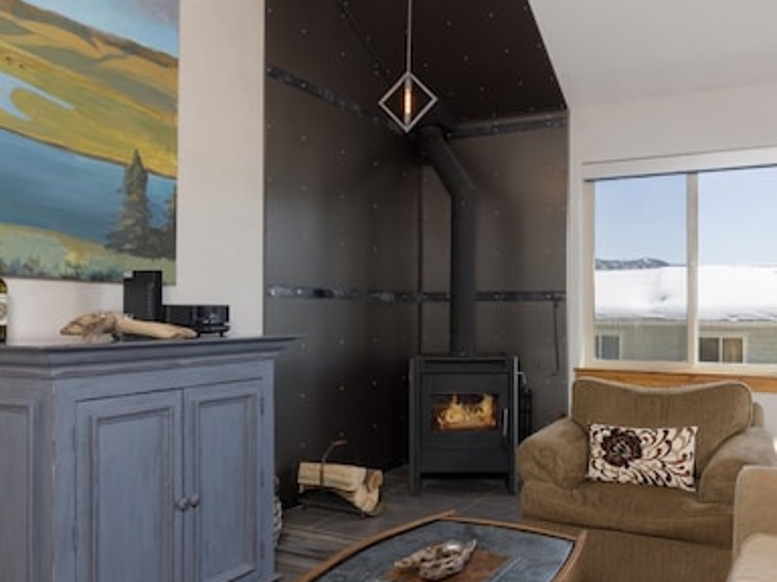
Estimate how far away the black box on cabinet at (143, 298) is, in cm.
267.8
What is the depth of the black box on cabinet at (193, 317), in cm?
282.4
